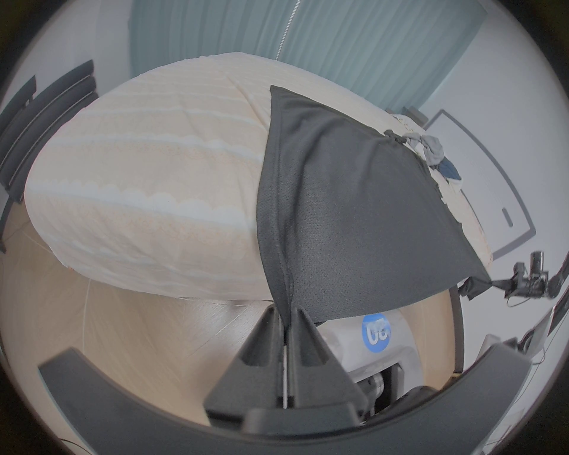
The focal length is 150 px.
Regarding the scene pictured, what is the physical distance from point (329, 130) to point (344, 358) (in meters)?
0.404

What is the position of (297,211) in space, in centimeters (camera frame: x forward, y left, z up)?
(13.9, -1.2, 1.4)

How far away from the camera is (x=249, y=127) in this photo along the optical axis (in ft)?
0.584

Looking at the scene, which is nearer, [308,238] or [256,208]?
[256,208]

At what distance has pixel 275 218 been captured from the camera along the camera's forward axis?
112 mm

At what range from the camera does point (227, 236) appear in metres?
0.119

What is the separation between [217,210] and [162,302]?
1.585 feet

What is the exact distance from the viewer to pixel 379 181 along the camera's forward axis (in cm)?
20.4

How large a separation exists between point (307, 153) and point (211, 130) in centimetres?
11.8

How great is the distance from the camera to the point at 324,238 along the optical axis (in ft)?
0.463

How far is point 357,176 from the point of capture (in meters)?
0.187

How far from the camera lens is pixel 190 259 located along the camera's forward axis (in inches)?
4.92

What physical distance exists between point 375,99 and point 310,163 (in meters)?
1.925

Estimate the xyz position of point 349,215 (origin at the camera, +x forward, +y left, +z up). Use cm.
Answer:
(16.1, -7.2, 1.3)

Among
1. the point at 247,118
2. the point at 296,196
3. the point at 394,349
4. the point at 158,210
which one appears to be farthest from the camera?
the point at 394,349

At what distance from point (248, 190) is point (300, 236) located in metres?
0.061

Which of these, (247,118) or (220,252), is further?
(247,118)

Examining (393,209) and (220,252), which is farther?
(393,209)

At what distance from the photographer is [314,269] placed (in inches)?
5.11

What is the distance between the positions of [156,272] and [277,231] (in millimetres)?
155

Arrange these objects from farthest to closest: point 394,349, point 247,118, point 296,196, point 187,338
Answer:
point 187,338 > point 394,349 > point 247,118 > point 296,196

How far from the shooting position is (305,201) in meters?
0.147

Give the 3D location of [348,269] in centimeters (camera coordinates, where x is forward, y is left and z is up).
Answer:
(14.1, -6.3, -4.1)
